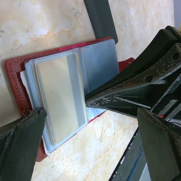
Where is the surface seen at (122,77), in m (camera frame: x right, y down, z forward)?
(0.037, -0.015, 0.188)

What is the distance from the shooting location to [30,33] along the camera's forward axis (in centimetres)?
14.7

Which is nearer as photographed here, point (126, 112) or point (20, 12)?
point (20, 12)

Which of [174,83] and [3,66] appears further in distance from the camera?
[174,83]

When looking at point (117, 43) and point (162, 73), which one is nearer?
point (162, 73)

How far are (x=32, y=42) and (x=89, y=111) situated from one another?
10.6 centimetres

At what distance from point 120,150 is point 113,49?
0.627 feet

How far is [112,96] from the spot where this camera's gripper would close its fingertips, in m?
0.050

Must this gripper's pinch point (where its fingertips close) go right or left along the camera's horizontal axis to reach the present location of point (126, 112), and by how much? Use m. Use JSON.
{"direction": "right", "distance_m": 0.045}

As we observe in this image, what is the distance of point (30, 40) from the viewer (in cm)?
14.7

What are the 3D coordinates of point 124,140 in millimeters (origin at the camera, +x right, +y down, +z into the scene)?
(66, 98, 319)

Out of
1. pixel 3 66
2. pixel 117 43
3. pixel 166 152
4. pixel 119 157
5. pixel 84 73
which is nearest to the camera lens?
pixel 166 152

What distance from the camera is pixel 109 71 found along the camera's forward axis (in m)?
0.233

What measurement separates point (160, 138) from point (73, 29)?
0.146 meters

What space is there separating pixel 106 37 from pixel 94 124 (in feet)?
0.415

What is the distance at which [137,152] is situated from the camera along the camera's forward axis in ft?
1.214

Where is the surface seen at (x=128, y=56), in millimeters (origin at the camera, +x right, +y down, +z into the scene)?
(69, -62, 298)

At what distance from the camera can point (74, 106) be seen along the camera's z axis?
187mm

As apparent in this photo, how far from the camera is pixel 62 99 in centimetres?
17.2

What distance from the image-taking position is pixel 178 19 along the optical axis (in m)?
0.532

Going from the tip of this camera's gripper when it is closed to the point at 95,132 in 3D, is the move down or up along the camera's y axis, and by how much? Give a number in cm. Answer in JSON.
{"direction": "down", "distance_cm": 4.3}

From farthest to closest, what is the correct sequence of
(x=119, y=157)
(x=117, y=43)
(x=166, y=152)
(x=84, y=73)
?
(x=119, y=157)
(x=117, y=43)
(x=84, y=73)
(x=166, y=152)

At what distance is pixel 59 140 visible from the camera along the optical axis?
0.172m

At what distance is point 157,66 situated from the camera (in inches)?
6.50

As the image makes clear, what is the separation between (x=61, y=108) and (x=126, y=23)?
19.7 centimetres

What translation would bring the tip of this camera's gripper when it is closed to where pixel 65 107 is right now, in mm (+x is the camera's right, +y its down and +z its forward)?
(-27, -1, 27)

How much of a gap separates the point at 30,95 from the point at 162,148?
11.2 centimetres
